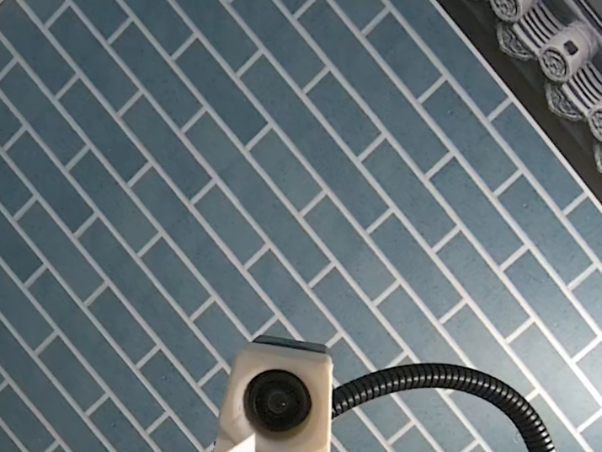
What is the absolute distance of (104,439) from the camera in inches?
23.83

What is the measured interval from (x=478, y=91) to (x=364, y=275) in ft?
0.717

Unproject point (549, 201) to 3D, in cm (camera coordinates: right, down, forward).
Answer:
(25.7, -1.3, 71.9)

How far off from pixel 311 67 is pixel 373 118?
87 millimetres

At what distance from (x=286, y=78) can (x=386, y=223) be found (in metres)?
0.188

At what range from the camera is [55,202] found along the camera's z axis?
63.2 cm

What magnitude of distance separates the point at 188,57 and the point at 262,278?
0.812 feet

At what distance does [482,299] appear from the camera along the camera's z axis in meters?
0.694

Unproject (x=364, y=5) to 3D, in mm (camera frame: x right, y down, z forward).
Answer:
(57, -215, 717)

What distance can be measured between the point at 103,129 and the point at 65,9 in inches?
5.22

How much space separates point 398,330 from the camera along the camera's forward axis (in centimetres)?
67.4

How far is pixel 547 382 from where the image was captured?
692mm

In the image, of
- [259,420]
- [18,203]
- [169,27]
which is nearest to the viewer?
[259,420]

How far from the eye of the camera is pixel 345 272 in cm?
67.4

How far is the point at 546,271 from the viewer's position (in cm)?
70.9

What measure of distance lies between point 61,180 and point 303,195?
0.278 metres

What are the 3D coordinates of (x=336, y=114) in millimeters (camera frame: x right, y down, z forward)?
(30, -108, 697)

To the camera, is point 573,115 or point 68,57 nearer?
point 68,57

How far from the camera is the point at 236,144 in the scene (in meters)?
0.675

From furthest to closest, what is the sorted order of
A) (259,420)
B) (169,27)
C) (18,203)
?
(169,27)
(18,203)
(259,420)

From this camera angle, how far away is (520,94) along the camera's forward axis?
0.726m

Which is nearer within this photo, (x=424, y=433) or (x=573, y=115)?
(x=424, y=433)

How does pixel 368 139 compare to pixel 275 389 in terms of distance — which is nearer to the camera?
pixel 275 389
